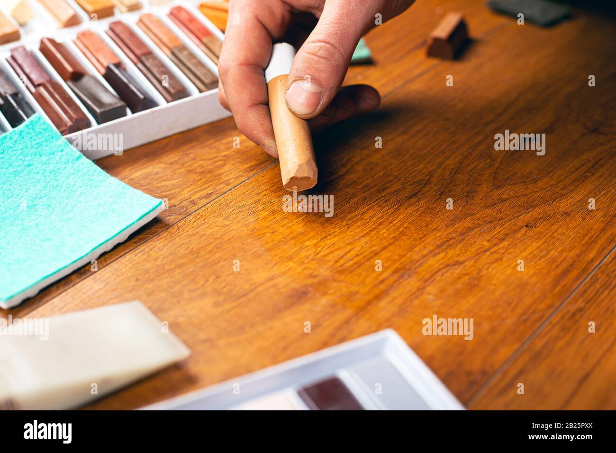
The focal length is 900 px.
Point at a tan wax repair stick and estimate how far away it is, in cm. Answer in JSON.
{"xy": [289, 125], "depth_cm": 43.8}
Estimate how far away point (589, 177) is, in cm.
47.5
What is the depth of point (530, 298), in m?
0.406
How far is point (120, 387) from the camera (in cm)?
36.7
